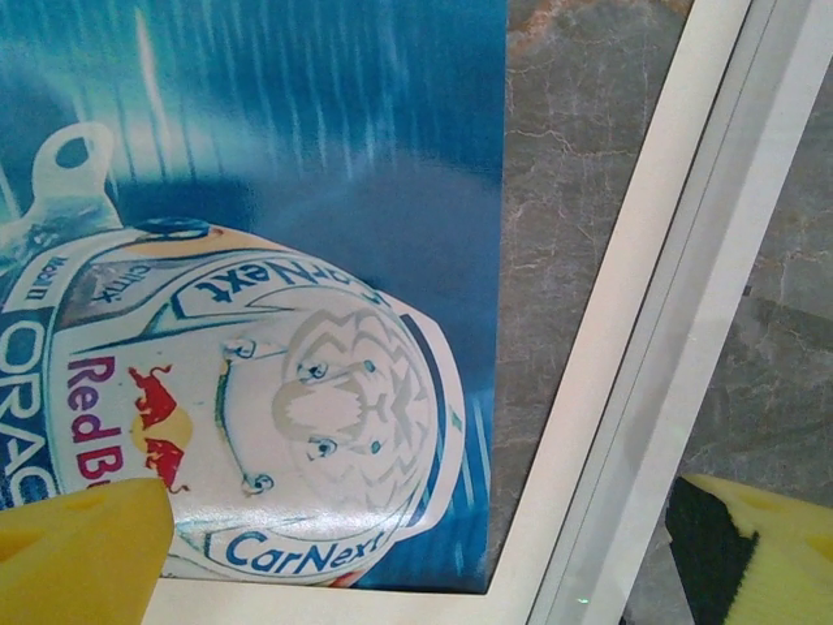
**What lateral offset separates the pane at [762, 432] from the gripper's fingertips?**
Right by 0.165 meters

**What's the remaining forward stroke to the pane at [762, 432]?**
0.127 meters

